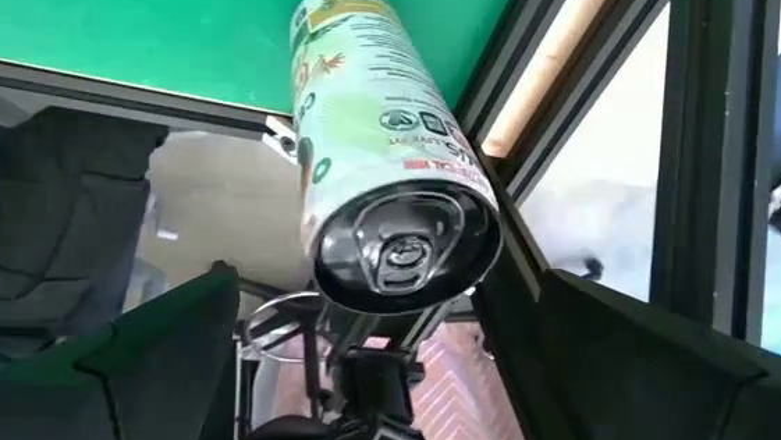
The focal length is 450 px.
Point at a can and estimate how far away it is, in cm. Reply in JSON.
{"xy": [403, 237], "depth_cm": 12.5}
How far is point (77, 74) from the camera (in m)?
0.240
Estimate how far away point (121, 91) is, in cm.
24.6
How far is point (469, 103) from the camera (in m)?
0.262
